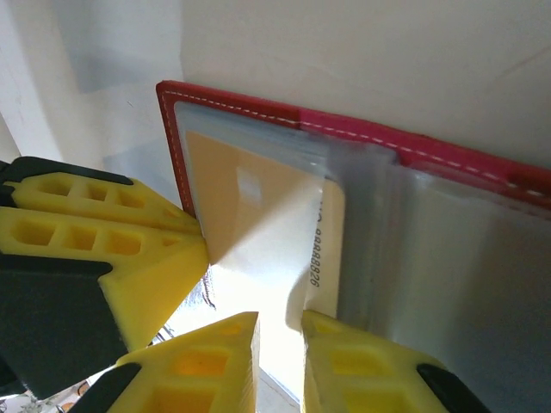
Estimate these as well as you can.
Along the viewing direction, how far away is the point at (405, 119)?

Approx. 6.0 cm

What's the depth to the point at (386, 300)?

Approx. 7.4 cm

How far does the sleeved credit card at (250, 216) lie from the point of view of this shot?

Approx. 9.2 cm

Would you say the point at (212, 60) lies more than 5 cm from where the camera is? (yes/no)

Yes

